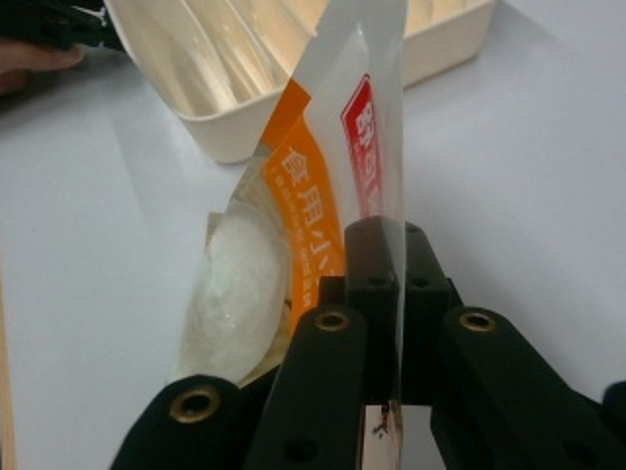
### How far off is the spot at pixel (525, 75) from whoever took this picture?
Looks like 28.9 cm.

### How far from the camera would you say the spot at pixel (484, 161) is?
25.6 cm from the camera.

### Say the depth of the spot at pixel (456, 322).
7.1 cm or so.

### How far is the spot at pixel (196, 106) from where the picture was taken?
Maybe 31.3 cm.

### Which is more close to camera, the spot at pixel (613, 361) or the spot at pixel (112, 335)?
Pretty sure it's the spot at pixel (613, 361).

